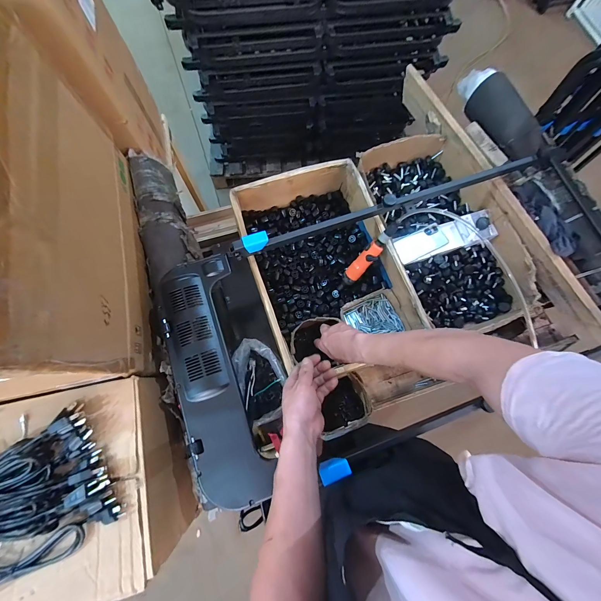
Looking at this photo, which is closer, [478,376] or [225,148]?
[478,376]

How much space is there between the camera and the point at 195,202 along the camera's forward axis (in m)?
1.34

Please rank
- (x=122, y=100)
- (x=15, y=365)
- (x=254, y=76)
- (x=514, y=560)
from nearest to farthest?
(x=514, y=560) → (x=15, y=365) → (x=122, y=100) → (x=254, y=76)

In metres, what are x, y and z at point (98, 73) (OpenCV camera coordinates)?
(-0.425, -0.477, 0.589)

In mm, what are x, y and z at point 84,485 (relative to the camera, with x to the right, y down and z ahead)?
(-364, 311, 474)

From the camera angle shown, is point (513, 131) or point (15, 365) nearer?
point (15, 365)

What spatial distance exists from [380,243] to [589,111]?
83.8 cm

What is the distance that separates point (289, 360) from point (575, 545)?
477 mm

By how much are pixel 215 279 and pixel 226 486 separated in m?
0.40

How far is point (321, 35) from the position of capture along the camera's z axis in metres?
1.03

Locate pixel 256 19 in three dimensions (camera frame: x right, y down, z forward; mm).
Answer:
(-154, -979, 976)

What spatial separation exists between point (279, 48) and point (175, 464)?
4.603ft

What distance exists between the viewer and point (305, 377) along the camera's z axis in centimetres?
50.3

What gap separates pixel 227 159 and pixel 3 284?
1509 mm

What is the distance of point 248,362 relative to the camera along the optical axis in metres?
0.65

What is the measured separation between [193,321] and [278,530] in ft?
1.24

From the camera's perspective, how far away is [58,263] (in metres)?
0.40

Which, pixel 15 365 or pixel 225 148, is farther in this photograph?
pixel 225 148

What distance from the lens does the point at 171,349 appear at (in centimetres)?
55.9

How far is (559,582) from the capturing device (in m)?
0.18

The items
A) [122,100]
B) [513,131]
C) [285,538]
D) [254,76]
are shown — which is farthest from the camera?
[254,76]

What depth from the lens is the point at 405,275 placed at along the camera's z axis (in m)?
0.68

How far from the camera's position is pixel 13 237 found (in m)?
0.34
